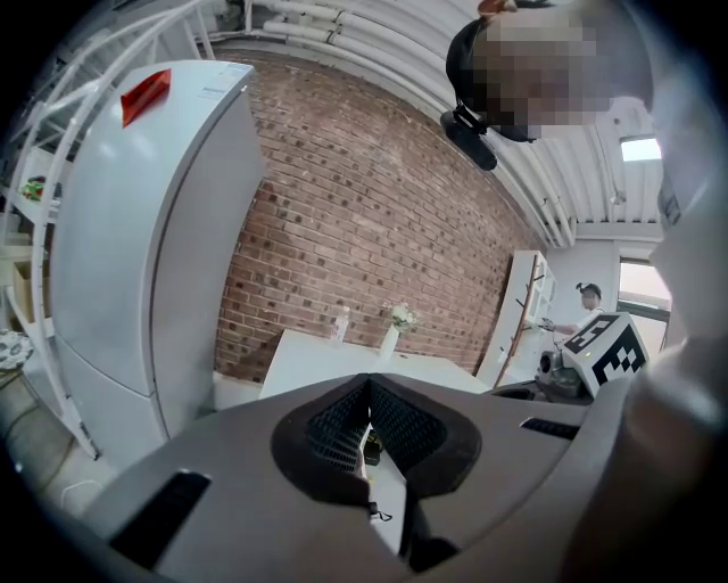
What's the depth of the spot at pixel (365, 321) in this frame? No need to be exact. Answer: 101 cm
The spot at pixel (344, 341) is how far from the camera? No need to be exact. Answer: 98 cm
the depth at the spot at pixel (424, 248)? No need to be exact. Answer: 108 cm
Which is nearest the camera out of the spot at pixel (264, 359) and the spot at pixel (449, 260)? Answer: The spot at pixel (264, 359)
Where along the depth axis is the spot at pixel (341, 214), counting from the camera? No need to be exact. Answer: 87 cm
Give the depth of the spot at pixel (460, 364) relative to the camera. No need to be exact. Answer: 140 cm
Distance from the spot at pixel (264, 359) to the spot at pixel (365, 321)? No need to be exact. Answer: 62 cm
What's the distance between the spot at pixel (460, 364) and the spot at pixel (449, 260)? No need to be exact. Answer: 98 cm
